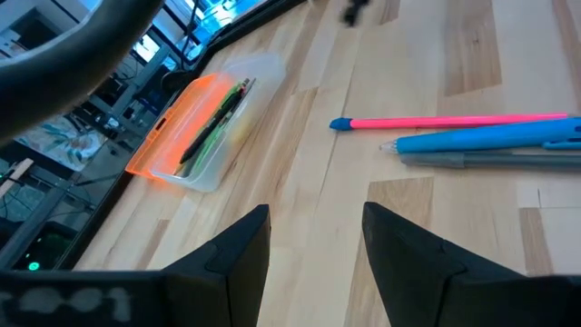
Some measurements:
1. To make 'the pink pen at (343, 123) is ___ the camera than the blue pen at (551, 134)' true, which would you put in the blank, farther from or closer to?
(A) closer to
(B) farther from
B
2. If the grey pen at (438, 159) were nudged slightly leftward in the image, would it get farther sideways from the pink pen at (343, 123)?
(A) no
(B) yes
A
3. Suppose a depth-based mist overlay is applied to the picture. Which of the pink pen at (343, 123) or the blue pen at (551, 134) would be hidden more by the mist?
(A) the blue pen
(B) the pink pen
B
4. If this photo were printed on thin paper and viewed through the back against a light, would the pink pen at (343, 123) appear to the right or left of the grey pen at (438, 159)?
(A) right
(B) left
A
